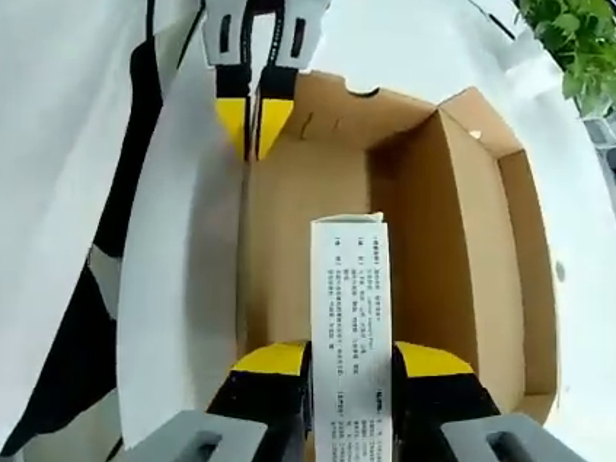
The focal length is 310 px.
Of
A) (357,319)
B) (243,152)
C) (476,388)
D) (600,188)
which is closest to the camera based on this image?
(476,388)

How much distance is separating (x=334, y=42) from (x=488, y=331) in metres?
0.380

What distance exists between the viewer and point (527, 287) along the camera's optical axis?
0.275 meters

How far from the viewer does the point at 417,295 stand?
0.809 feet

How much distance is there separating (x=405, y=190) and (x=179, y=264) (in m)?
0.211

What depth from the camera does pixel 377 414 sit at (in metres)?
0.092

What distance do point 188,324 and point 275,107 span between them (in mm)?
171

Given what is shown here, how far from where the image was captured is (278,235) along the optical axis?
0.836ft

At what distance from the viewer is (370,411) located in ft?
0.304

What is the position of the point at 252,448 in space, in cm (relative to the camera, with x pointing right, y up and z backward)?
(-1.3, -4.6, -5.3)

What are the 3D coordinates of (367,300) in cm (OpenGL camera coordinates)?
(2.0, -2.4, -10.1)

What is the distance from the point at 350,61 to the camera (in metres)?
0.351

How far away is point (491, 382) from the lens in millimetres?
196

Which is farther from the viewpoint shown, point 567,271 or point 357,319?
point 567,271

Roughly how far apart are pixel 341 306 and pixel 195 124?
23.4 cm

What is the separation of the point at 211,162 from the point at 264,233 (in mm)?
80

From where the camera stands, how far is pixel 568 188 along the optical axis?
0.497 meters

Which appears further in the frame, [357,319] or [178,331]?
[178,331]

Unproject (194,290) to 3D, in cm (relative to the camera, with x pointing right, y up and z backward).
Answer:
(-8.9, -4.7, -22.6)

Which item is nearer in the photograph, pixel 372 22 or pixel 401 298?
pixel 401 298

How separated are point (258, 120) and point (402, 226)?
6.41 inches

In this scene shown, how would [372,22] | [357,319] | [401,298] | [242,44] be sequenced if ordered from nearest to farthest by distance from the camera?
[357,319] < [242,44] < [401,298] < [372,22]

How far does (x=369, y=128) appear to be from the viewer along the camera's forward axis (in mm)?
268
